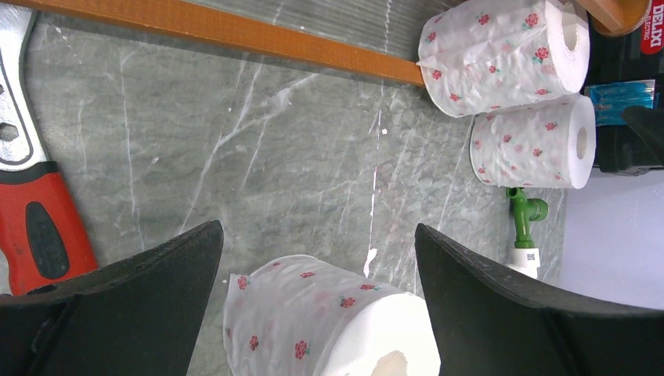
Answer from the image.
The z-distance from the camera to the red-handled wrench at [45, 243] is 17.1 cm.
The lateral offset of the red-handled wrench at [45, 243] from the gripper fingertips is 14.0 cm left.
